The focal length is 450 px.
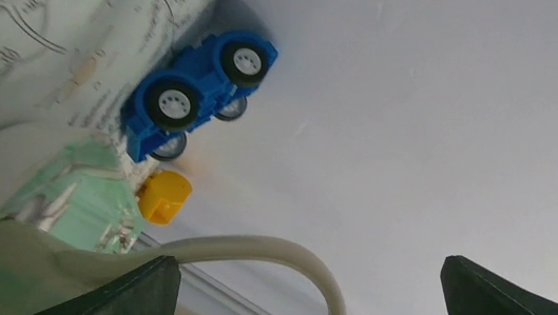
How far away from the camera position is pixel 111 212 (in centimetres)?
36.8

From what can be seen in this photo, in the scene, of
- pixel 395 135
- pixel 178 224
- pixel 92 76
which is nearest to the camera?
pixel 92 76

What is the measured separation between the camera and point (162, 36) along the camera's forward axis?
0.218 m

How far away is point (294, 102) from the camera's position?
12.38 inches

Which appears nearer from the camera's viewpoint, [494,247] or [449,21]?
[449,21]

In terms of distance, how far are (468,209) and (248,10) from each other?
0.195m

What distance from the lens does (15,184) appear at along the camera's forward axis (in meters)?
0.118

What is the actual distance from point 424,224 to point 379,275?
13.3cm

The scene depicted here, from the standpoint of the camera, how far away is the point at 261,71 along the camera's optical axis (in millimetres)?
261

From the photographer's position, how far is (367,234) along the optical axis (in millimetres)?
404

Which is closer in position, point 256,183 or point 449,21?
point 449,21

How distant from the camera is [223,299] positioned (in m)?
0.851

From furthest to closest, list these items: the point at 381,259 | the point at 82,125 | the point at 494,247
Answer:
1. the point at 381,259
2. the point at 494,247
3. the point at 82,125

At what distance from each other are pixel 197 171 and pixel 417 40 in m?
0.307

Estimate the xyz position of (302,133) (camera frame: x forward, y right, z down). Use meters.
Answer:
(0.338, 0.018, -0.017)

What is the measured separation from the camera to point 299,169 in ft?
1.245

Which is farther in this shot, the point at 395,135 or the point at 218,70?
the point at 395,135

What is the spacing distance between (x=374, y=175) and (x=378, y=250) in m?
0.117

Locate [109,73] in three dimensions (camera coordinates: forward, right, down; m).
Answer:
(0.185, -0.065, -0.032)

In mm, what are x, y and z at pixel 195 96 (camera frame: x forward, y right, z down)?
(243, -42, -31)

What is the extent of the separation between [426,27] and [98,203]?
0.222 meters

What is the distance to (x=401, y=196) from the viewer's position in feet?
1.098

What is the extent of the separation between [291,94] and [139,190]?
9.02 inches
